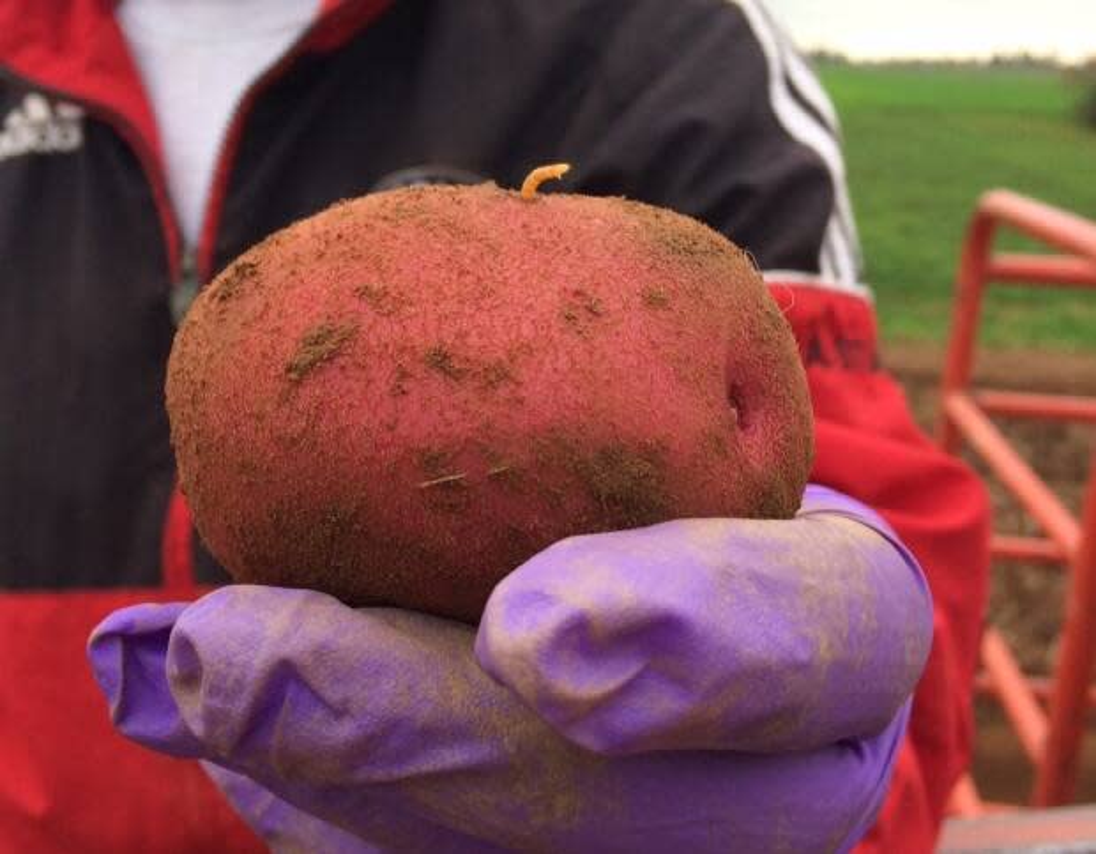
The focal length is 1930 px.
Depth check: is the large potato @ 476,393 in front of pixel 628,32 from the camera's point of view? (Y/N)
Y
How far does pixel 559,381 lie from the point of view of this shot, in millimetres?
363 mm
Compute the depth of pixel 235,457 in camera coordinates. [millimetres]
376 mm
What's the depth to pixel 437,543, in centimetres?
36.5 cm
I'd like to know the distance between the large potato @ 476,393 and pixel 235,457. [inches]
2.0 in
